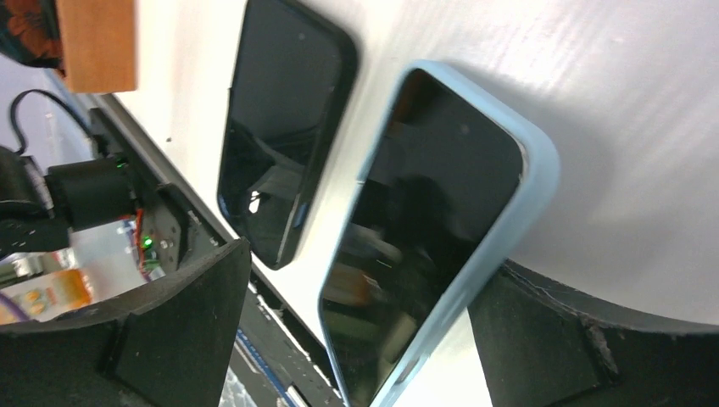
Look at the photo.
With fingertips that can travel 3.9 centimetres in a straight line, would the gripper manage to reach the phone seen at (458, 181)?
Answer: No
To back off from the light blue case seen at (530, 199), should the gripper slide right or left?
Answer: left
